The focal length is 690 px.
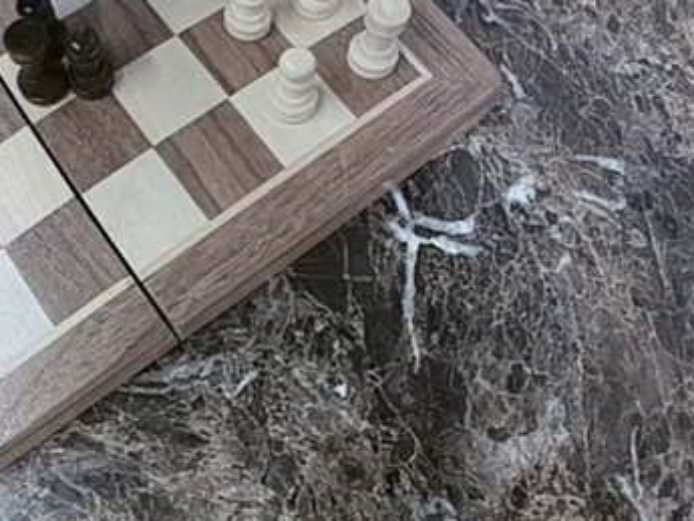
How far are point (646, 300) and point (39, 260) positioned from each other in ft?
0.719

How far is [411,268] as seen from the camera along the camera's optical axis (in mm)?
241

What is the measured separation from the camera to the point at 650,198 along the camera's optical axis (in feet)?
0.872

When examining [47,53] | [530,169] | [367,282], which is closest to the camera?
[47,53]

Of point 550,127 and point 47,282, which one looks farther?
point 550,127

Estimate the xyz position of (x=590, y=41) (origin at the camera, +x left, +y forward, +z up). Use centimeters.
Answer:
(-10.9, 28.1, 9.4)

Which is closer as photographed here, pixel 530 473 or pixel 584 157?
pixel 530 473

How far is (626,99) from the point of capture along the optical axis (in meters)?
0.276

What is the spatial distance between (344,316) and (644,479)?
0.427ft

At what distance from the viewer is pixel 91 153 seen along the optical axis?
0.671 ft

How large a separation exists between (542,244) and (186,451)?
0.146 metres

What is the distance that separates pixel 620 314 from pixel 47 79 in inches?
8.65

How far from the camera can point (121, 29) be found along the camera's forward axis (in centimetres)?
21.8

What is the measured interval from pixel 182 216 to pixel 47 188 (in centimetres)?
4.4

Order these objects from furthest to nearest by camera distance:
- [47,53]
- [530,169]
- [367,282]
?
1. [530,169]
2. [367,282]
3. [47,53]

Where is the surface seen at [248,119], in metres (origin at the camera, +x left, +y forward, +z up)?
(0.031, 0.217, 0.045)

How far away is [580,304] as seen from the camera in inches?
9.78

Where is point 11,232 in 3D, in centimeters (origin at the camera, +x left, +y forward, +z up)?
(10.3, 19.4, 0.8)

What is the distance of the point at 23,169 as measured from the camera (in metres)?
0.199

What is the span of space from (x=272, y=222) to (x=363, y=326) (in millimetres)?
50

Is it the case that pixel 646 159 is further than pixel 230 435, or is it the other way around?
pixel 646 159

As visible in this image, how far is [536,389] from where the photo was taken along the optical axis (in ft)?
0.780

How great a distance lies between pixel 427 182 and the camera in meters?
0.250
